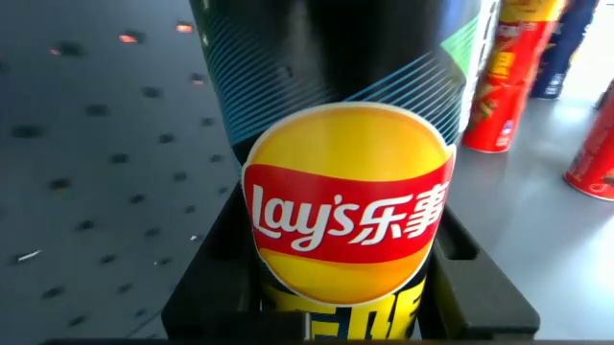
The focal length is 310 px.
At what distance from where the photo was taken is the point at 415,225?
6.4 cm

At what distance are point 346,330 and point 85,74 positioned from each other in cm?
16.2

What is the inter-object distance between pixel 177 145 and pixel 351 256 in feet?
0.527

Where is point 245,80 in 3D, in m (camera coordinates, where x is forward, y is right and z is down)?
(0.055, -0.010, -0.017)

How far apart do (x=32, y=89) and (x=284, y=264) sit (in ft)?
0.475

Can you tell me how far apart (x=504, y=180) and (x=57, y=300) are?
47.0 centimetres

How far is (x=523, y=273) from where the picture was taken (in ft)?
0.947

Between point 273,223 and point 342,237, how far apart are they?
0.015 m

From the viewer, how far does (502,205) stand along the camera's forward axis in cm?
37.0

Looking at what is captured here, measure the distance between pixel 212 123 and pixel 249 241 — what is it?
0.468 ft

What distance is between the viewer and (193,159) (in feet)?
0.670

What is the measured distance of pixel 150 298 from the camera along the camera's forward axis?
20.6cm

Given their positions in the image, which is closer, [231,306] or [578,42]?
[231,306]

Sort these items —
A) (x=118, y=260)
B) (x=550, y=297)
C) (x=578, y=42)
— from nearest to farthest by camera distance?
(x=118, y=260), (x=550, y=297), (x=578, y=42)

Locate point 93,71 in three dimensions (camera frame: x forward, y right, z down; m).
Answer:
(0.151, -0.103, -0.052)

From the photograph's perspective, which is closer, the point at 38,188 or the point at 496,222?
the point at 38,188

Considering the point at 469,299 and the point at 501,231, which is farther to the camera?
the point at 501,231

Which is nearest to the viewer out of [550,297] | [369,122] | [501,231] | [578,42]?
[369,122]

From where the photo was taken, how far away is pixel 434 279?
0.078m

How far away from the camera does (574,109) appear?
563 mm

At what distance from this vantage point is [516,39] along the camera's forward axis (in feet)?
1.136

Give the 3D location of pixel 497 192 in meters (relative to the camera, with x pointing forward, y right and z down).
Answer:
(0.391, 0.243, 0.018)

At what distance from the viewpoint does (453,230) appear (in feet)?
0.286
